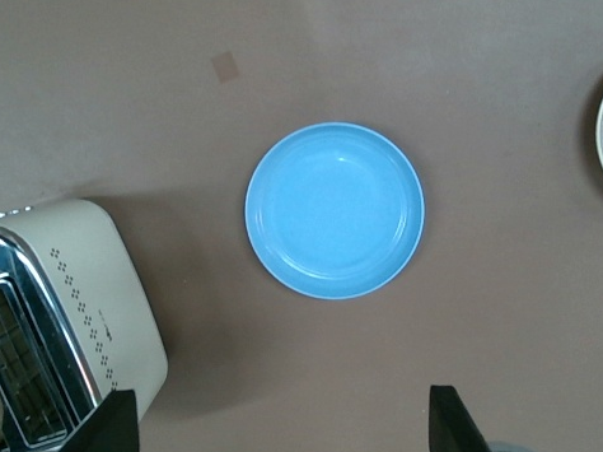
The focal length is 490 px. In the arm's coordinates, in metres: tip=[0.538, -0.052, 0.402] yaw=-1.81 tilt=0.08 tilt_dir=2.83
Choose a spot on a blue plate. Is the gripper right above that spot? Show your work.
Blue plate: pixel (335, 209)
Spot straight below the gripper: (311, 208)
Error right in the image ≈ 0.027 m
Error up in the image ≈ -0.002 m
Image right, in the arm's axes = (cos(yaw), sin(yaw)) = (cos(-1.81), sin(-1.81)) = (-0.237, -0.972)
Image up, in the arm's axes = (-sin(yaw), cos(yaw)) = (0.972, -0.237)
Move = error right × image right + error up × image up = 0.027 × (-0.237, -0.972) + (-0.002) × (0.972, -0.237) = (-0.008, -0.026) m
Target = tip + move = (0.538, -0.052) + (-0.008, -0.026) = (0.530, -0.078) m
Length of the move = √((-0.008)² + (-0.026)²) = 0.027 m
Lined up (within 0.02 m)? 0.027 ≥ 0.02, so no
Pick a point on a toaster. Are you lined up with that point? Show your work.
Toaster: pixel (99, 282)
Spot straight below the gripper: (311, 208)
Error right in the image ≈ -0.203 m
Error up in the image ≈ -0.053 m
Image right, in the arm's axes = (cos(yaw), sin(yaw)) = (cos(-1.81), sin(-1.81)) = (-0.237, -0.972)
Image up, in the arm's axes = (-sin(yaw), cos(yaw)) = (0.972, -0.237)
Move = error right × image right + error up × image up = -0.203 × (-0.237, -0.972) + (-0.053) × (0.972, -0.237) = (-0.003, 0.210) m
Target = tip + move = (0.538, -0.052) + (-0.003, 0.210) = (0.535, 0.158) m
Length of the move = √((-0.003)² + 0.210²) = 0.210 m
Lined up (within 0.02 m)? 0.210 ≥ 0.02, so no
